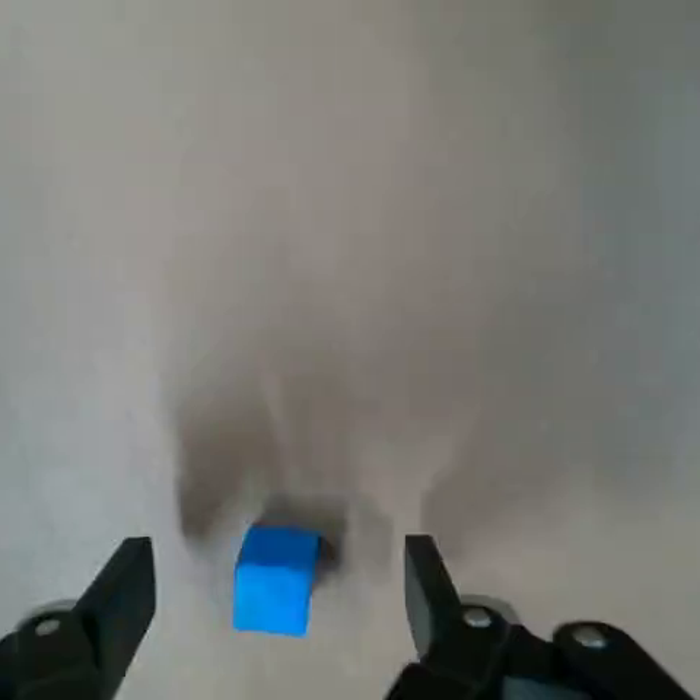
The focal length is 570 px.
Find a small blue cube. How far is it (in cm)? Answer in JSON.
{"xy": [276, 581], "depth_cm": 13.6}
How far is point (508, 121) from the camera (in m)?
0.138
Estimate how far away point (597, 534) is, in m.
0.152
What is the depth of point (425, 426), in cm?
15.2
